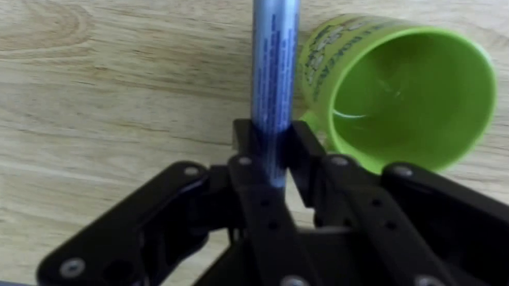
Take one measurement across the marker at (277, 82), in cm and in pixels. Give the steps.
True size ~ 1.7 cm
Edges: (252, 81), (292, 83)
Size in the image = sqrt((292 - 252)**2 + (83 - 81)**2) = 40 px
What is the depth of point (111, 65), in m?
0.296
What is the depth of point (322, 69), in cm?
21.9
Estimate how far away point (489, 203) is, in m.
0.104
